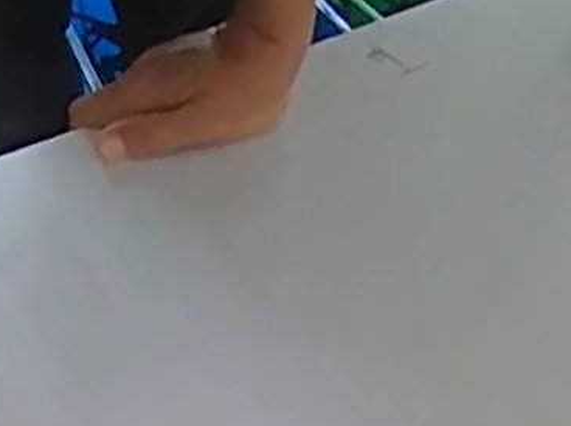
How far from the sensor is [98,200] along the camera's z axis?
575 millimetres

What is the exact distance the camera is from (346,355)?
0.526 meters

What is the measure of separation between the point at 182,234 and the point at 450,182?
6.22 inches

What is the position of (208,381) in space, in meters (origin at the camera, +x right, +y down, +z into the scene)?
(-0.038, 0.083, 0.514)

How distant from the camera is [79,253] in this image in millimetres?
554

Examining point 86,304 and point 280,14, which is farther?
point 280,14

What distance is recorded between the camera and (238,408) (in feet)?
1.670

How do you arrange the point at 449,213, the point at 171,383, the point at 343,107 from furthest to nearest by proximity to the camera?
1. the point at 343,107
2. the point at 449,213
3. the point at 171,383

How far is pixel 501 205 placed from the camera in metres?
0.582

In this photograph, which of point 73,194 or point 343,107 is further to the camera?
point 343,107

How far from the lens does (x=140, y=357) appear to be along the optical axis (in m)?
0.520

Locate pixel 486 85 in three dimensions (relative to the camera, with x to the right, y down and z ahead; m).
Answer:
(0.130, -0.082, 0.658)

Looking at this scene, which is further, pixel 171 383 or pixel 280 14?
pixel 280 14

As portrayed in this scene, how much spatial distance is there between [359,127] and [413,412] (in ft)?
0.612

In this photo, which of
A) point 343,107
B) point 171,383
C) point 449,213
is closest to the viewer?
point 171,383

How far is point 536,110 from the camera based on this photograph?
646mm

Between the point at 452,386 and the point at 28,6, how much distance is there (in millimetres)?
829

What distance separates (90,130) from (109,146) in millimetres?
23

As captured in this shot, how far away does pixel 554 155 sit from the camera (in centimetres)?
61.4

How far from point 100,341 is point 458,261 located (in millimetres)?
195

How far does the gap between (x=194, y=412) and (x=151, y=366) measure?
33mm

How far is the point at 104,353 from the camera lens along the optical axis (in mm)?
521

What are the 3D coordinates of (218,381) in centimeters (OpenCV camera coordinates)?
(-3.3, 8.4, 51.5)
